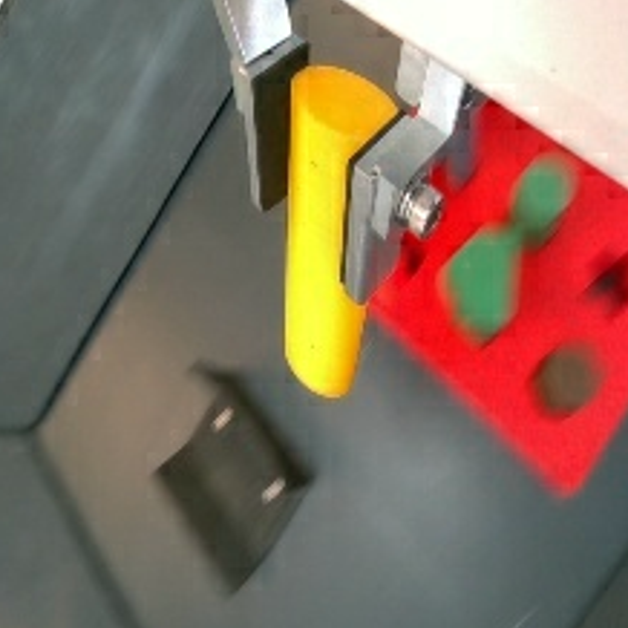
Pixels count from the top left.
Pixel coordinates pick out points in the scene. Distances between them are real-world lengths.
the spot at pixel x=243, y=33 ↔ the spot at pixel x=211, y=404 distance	372 mm
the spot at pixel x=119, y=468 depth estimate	496 mm
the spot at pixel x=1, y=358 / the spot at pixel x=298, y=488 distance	374 mm
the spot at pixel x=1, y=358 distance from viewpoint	508 mm
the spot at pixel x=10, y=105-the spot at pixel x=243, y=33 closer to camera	the spot at pixel x=243, y=33
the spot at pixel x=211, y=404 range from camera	464 mm
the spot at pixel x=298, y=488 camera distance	401 mm
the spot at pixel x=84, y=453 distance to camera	513 mm
